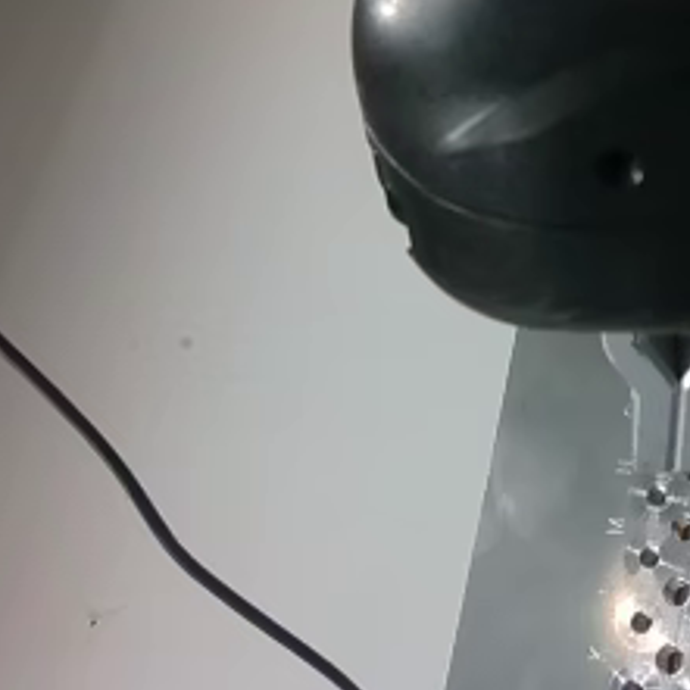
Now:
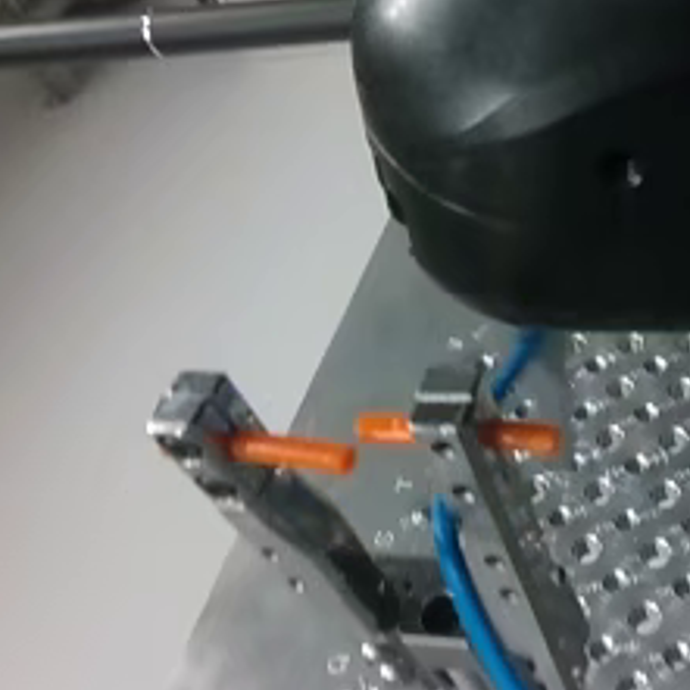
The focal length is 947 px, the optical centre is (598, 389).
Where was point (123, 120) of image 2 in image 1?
out of view
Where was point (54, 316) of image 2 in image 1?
[203, 104]
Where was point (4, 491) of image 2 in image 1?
[202, 270]
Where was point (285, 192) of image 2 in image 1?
out of view
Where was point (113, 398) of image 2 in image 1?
[276, 175]
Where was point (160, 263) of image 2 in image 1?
[288, 38]
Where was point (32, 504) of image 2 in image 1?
[230, 279]
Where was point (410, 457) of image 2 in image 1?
hidden
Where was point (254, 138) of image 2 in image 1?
out of view
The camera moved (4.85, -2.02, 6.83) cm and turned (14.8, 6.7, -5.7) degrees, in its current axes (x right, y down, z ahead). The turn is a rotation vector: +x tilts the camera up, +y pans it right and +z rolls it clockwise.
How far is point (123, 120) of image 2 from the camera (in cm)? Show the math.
In image 1: out of view, so can't triangulate
Depth by eye ≈ 188.4 cm
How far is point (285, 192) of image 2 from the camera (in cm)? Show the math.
In image 1: out of view, so can't triangulate
Depth by eye ≈ 162.3 cm
